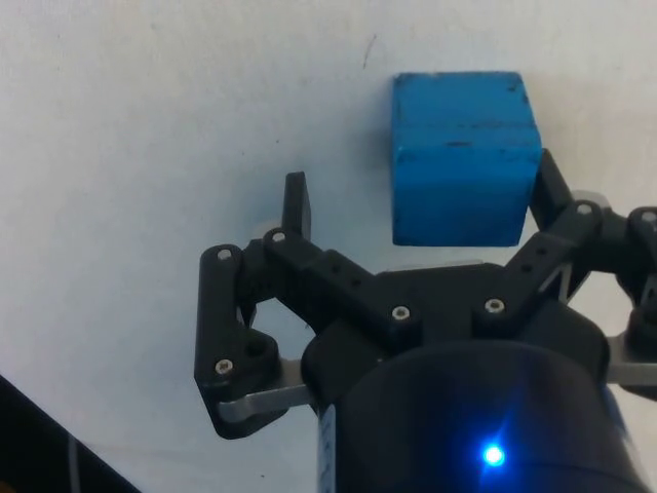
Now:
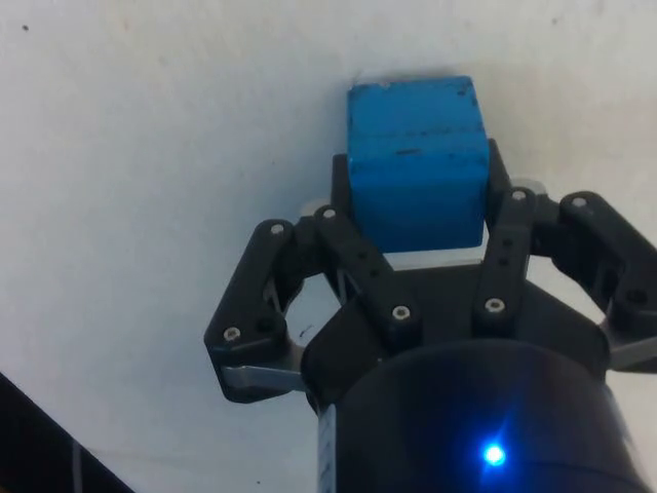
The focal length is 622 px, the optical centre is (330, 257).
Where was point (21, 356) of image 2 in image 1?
[12, 349]
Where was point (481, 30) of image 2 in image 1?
out of view
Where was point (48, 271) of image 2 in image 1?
[38, 260]
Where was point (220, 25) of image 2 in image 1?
out of view
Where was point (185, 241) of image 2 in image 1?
[184, 228]
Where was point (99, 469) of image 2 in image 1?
[96, 464]
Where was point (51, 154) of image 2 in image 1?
[38, 133]
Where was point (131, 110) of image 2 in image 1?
[125, 84]
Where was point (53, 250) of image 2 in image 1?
[43, 237]
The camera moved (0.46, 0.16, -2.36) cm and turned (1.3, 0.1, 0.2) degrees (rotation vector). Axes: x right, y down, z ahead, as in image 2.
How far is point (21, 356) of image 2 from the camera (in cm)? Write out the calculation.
Match in image 1: (12, 349)
Lens distortion: small
Without the rotation = (12, 349) rotated by (-1.3, -0.1, -0.2) degrees = (10, 365)
Parallax in x = 10 - 21 = -11 px
Pixels from centre = 10 - 330 = -320 px
Depth = (focal length * move right - pixels from centre * move ahead) / parallax = (622 * 0.46 - (-320) * (-2.36)) / (-11) = (286.12 - 755.2) / (-11) = -469.08 / (-11) = 42.6 cm
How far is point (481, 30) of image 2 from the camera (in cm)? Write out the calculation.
Match in image 1: out of view, so can't triangulate
Depth ~ 25.0 cm
